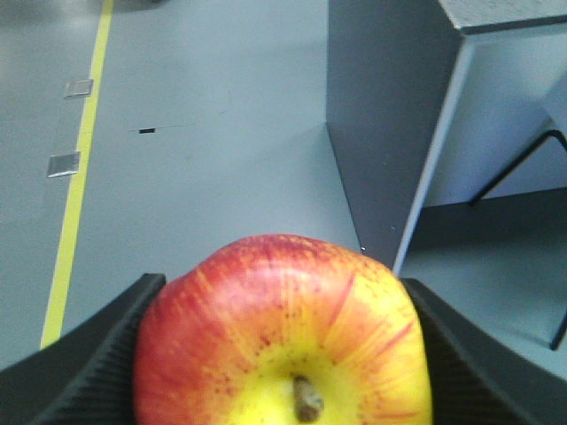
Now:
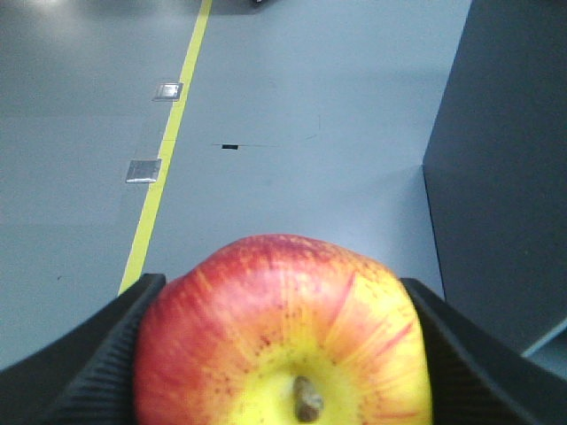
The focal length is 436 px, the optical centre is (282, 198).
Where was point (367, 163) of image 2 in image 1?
[277, 128]
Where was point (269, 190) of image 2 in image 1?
[190, 164]
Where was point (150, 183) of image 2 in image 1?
[71, 175]
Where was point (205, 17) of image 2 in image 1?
[108, 16]
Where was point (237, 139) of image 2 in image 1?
[154, 123]
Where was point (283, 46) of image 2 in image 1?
[188, 34]
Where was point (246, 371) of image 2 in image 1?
moved
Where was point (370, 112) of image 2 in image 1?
[276, 83]
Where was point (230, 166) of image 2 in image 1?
[150, 149]
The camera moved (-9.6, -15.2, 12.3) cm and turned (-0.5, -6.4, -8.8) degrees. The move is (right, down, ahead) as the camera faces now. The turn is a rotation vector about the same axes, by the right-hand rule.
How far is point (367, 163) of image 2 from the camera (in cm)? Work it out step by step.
In image 1: (277, 128)
Lens distortion: small
Corrected for the turn = (277, 128) rotated by (0.5, 6.4, 8.8) degrees = (337, 127)
Shift in y = 127 - 163 = -36 px
Pixels from centre = 127 - 198 = -71 px
Depth = (focal length * move down - pixels from centre * move ahead) / shift = (436 * (-15.2) - (-71) * 12.3) / (-36) = (-6627.2 - (-873.3)) / (-36) = -5753.9 / (-36) = 159.8 cm
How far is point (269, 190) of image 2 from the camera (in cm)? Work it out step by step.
In image 1: (190, 164)
Lens distortion: small
Corrected for the turn = (190, 164) rotated by (0.5, 6.4, 8.8) degrees = (246, 151)
Shift in y = 151 - 190 = -39 px
Pixels from centre = 151 - 198 = -47 px
Depth = (focal length * move down - pixels from centre * move ahead) / shift = (436 * (-15.2) - (-47) * 12.3) / (-39) = (-6627.2 - (-578.1)) / (-39) = -6049.1 / (-39) = 155.1 cm
